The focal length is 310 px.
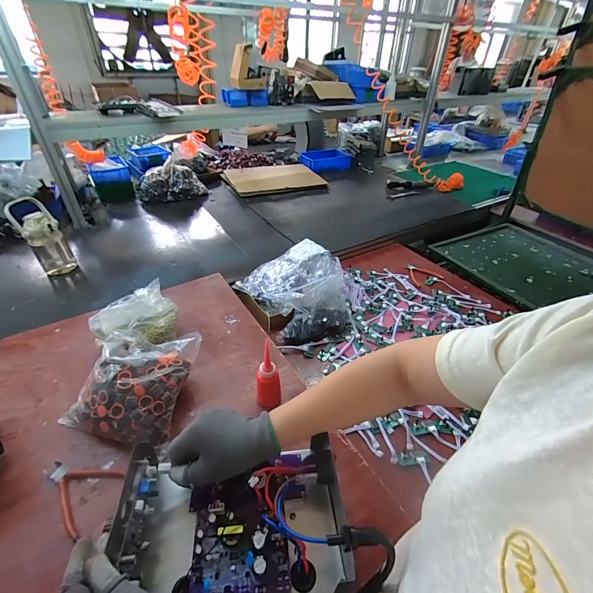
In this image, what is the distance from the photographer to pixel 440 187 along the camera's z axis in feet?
5.888

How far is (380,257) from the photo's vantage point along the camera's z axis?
1.274 m

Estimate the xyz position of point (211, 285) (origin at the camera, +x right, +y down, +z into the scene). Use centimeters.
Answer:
(-24.4, -3.1, 90.1)

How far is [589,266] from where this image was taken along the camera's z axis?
1.267 m

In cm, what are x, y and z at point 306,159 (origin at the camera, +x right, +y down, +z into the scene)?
(6.0, -85.8, 195.3)

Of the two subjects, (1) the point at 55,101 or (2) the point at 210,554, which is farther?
(1) the point at 55,101

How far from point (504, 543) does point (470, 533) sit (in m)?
0.022

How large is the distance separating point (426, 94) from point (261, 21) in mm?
1170

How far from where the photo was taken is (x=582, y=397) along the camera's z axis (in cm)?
19.8

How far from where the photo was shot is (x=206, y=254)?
1.167 m

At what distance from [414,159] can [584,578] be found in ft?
6.259

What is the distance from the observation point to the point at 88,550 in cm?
27.6

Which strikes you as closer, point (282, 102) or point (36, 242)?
point (36, 242)

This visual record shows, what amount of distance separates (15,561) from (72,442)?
6.54 inches

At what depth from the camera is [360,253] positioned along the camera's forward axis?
1.268 m

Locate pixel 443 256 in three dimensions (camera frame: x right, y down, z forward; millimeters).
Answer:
(628, -170, 1333)

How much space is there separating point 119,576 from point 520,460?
0.326m

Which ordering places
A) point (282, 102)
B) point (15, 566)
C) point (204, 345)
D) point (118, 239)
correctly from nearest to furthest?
point (15, 566) < point (204, 345) < point (118, 239) < point (282, 102)

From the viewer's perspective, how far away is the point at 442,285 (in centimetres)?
110.2

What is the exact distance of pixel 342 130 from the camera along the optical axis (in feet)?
7.068

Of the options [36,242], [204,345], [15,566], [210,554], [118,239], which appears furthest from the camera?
[118,239]

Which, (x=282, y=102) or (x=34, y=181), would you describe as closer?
(x=34, y=181)

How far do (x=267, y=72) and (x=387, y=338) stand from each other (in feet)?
4.767
